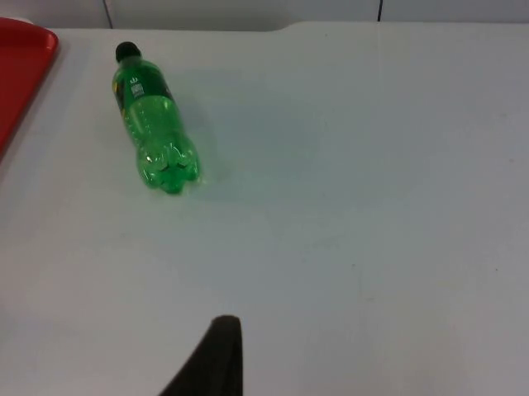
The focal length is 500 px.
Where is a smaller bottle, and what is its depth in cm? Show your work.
Position in the image: (153, 124)
Opposite edges: (126, 128), (177, 106)
Size in pixels = √((177 - 126)² + (128 - 106)²) = 56 px
True size ≈ 5.9 cm
Distance = focal length · true size / size in pixels = 500 · 5.9 / 56 = 52.7 cm
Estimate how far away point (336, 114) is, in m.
0.60
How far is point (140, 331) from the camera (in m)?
0.43
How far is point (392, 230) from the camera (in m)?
0.49
